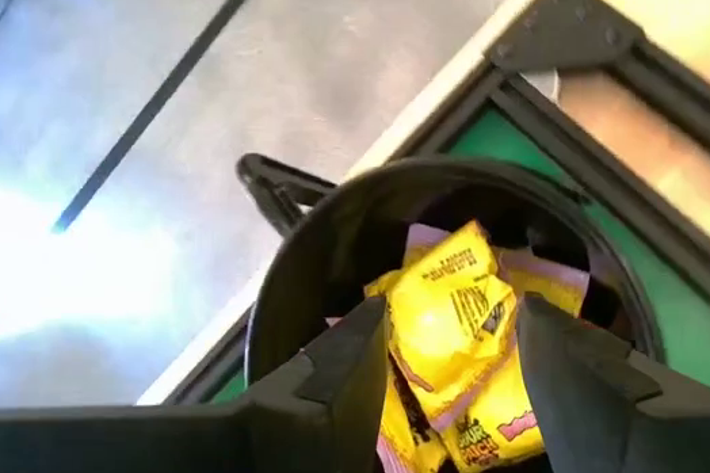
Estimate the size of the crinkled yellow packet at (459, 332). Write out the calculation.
Physical size ≈ 5.5 cm
Endpoints: (419, 259), (485, 379)
Size in the image = √((485 - 419)² + (379 - 259)²) = 137 px
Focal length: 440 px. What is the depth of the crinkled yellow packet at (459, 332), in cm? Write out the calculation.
Distance = focal length × physical size / size in the image = 440 × 5.5 / 137 = 17.7 cm
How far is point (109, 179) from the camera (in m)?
1.658
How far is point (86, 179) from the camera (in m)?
1.706
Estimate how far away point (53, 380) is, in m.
1.668
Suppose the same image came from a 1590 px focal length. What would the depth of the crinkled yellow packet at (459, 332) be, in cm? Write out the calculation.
Distance = focal length × physical size / size in the image = 1590 × 5.5 / 137 = 63.8 cm
